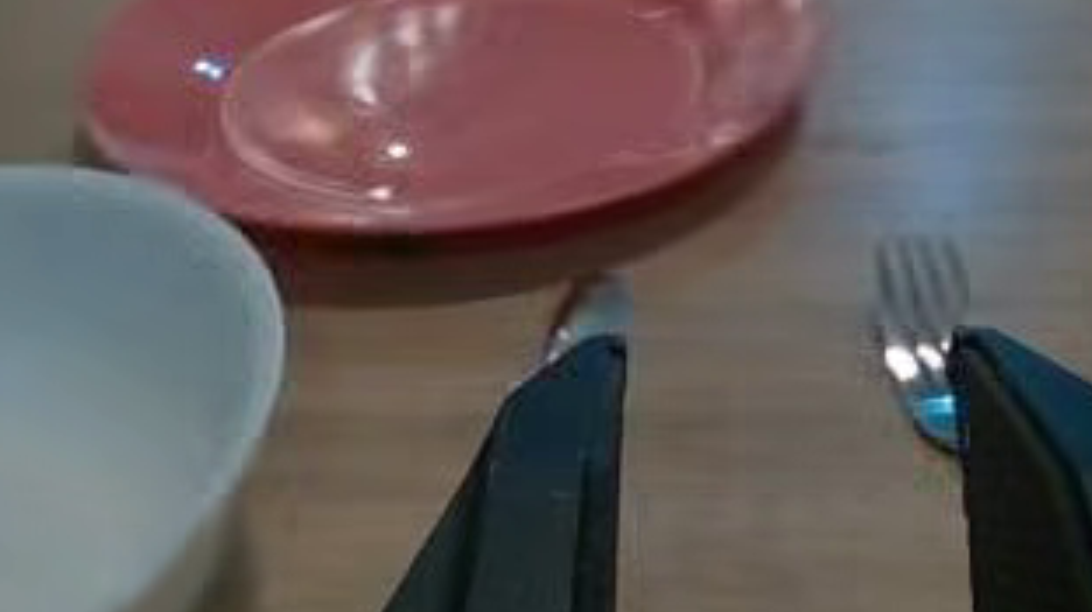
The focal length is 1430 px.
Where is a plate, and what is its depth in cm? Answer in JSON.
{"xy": [474, 64], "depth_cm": 41.5}
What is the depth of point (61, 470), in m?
0.257
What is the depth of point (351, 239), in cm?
34.0
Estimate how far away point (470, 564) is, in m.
0.079
